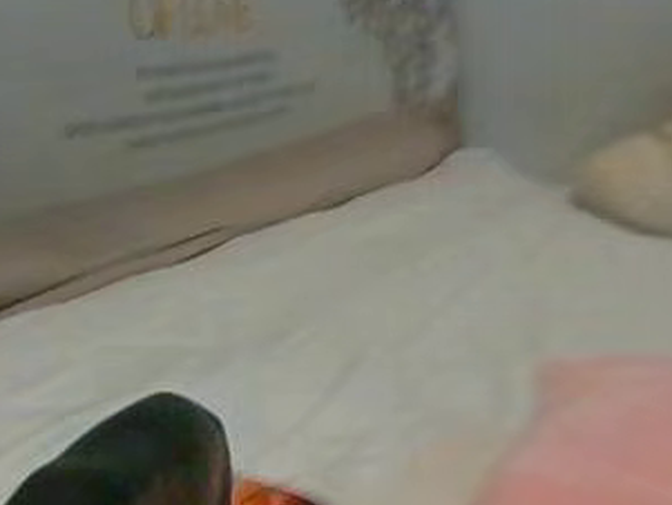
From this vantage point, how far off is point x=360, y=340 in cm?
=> 73.3 cm
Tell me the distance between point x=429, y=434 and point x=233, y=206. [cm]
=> 43.9 cm
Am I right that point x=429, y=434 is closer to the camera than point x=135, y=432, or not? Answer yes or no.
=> No
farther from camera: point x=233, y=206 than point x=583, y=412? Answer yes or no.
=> Yes
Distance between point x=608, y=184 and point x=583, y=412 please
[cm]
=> 80.1 cm
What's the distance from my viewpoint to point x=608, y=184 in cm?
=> 114.5 cm
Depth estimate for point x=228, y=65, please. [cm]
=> 96.3 cm
